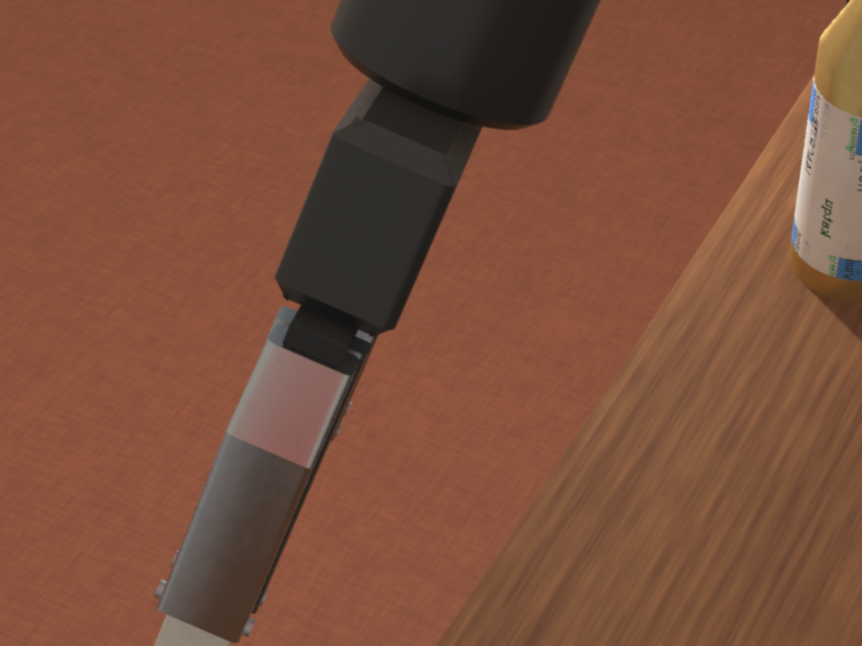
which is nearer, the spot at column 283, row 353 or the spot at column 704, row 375 the spot at column 283, row 353
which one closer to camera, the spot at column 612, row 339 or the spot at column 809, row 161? the spot at column 809, row 161
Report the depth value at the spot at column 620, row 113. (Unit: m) about 2.714m
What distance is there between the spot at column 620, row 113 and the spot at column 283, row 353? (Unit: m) about 2.293m
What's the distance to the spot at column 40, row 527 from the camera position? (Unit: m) about 2.167m
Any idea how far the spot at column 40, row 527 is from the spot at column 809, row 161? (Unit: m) about 1.248m
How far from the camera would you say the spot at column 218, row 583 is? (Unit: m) about 0.469m
